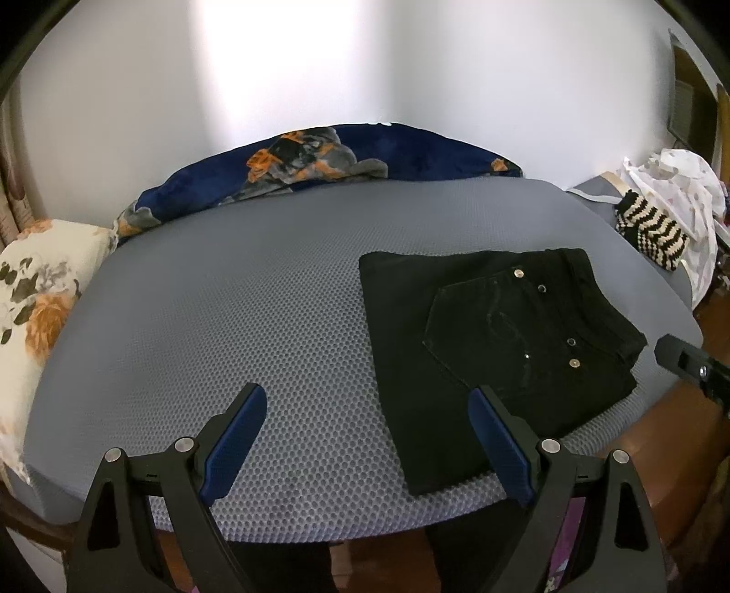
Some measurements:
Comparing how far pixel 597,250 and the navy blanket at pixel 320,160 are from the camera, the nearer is pixel 597,250.
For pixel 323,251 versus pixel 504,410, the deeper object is pixel 323,251.
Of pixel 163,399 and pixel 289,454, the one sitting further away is pixel 163,399.
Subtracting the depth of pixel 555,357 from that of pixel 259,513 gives -45 mm.
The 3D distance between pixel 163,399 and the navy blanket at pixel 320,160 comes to 488 mm.
